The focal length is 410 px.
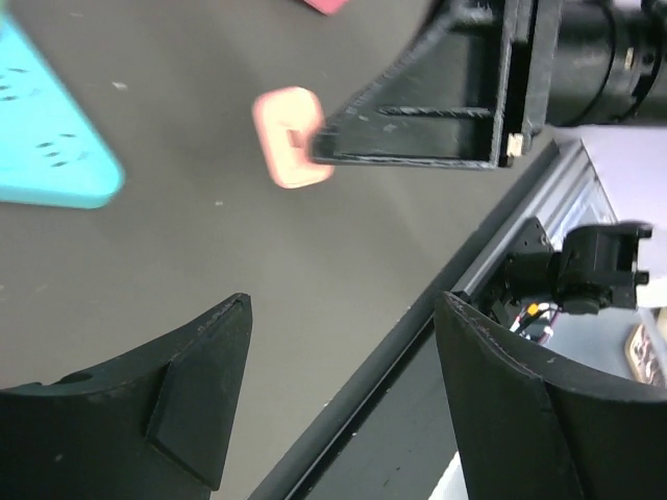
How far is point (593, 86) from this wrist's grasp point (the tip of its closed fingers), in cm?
15.3

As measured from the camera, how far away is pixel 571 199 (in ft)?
2.043

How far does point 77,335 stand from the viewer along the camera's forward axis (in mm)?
260

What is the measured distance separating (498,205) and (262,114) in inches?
16.71

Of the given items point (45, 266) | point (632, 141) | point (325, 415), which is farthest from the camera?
point (632, 141)

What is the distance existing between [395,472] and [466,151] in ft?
1.070

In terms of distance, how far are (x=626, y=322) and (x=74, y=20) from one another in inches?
33.07

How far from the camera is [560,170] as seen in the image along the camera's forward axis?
2.023ft

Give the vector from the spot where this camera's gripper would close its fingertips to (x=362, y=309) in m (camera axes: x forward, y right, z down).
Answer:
(0.238, 0.021, 0.037)

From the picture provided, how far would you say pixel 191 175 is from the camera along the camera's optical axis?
12.21 inches

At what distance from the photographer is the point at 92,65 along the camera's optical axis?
0.279m

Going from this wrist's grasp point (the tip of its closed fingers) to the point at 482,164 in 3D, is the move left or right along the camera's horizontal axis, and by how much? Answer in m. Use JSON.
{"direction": "right", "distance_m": 0.061}

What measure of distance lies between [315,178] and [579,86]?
0.128 m

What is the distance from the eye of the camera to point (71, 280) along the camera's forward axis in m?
0.261

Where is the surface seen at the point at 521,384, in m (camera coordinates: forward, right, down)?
(0.075, 0.034, 0.025)

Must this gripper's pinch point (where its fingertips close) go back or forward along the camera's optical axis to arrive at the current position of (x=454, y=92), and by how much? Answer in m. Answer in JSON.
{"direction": "forward", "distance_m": 0.026}

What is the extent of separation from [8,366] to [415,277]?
339 millimetres

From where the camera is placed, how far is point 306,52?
38.0cm

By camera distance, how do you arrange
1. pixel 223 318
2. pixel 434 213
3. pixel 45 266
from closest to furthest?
pixel 223 318 → pixel 45 266 → pixel 434 213

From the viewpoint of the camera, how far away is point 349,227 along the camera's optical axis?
0.388 meters

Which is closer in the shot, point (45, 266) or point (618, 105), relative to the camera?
point (618, 105)

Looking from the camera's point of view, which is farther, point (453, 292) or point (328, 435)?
point (453, 292)

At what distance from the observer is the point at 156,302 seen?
28.8cm

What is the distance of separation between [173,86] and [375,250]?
22.6 cm

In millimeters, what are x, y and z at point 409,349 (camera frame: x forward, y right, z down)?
(421, 73, 102)

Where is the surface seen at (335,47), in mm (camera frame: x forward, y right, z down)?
(400, -4, -201)

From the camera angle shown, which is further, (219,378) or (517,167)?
(517,167)
